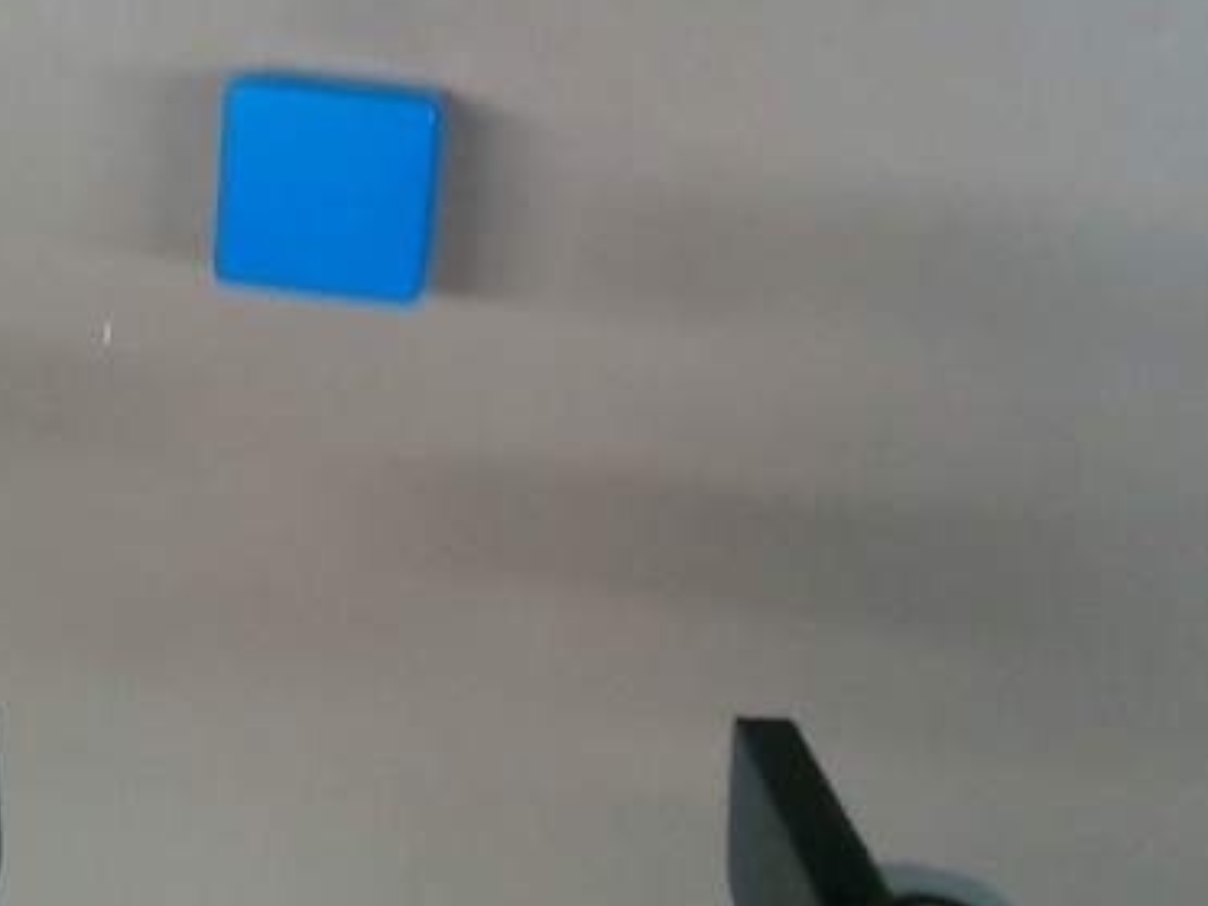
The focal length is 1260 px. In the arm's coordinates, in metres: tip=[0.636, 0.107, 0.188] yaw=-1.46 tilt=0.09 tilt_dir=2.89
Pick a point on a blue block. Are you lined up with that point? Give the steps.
Blue block: pixel (326, 157)
Spot straight below the gripper: (437, 359)
Offset right in the image: about -0.023 m
Offset up in the image: about 0.063 m
Image right, in the arm's axes = (cos(yaw), sin(yaw)) = (cos(-1.46), sin(-1.46)) = (0.111, -0.994)
Image up, in the arm's axes = (-sin(yaw), cos(yaw)) = (0.994, 0.111)
Move = offset right * image right + offset up * image up = -0.023 * (0.111, -0.994) + 0.063 * (0.994, 0.111) = (0.060, 0.030) m
New position = tip + move = (0.636, 0.107) + (0.060, 0.030) = (0.696, 0.137) m
Distance to move = sqrt(0.060^2 + 0.030^2) = 0.067 m
Lined up (within 0.02 m)? 0.067 >= 0.02, so no
